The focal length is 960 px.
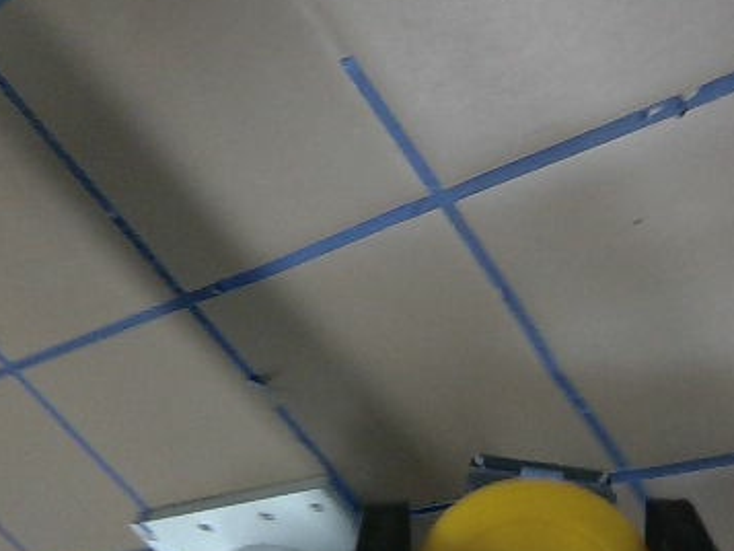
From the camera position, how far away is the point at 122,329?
30.70 inches

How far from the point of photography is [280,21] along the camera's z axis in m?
0.535

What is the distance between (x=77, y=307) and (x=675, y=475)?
1.546 feet

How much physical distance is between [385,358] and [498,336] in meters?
0.094

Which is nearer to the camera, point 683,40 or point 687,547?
point 687,547

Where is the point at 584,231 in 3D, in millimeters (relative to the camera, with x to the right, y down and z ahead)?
(126, -25, 544)

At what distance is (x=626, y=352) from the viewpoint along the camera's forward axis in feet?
1.940

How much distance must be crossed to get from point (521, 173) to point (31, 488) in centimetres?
68.6

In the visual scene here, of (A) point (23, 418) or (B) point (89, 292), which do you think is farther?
(A) point (23, 418)

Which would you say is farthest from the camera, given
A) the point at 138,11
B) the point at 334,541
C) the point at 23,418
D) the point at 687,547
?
the point at 23,418

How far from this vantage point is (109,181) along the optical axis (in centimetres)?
67.3

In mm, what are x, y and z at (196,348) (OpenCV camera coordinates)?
(-130, 56, 757)

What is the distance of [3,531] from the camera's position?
109.9 centimetres

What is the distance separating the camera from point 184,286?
0.715 m

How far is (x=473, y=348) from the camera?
2.101 feet

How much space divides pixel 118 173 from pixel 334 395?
0.736 feet

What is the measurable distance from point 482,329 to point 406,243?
7.9 centimetres

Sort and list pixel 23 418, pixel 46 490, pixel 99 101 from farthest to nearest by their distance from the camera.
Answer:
pixel 46 490 > pixel 23 418 > pixel 99 101

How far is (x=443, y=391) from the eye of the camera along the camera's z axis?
2.233ft

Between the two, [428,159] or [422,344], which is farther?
[422,344]

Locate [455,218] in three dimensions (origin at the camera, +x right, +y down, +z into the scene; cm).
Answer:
(5.3, -3.4, 57.6)

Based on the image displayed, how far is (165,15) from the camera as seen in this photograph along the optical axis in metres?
0.563

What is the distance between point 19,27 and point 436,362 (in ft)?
1.135
